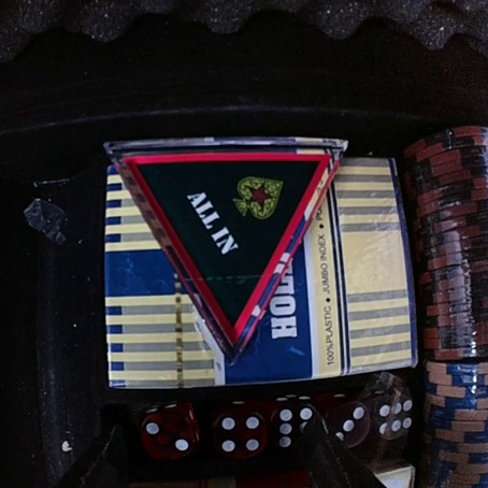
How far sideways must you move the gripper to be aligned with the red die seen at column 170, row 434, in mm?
left by 13 mm
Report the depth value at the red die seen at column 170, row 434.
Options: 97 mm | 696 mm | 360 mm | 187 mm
97 mm
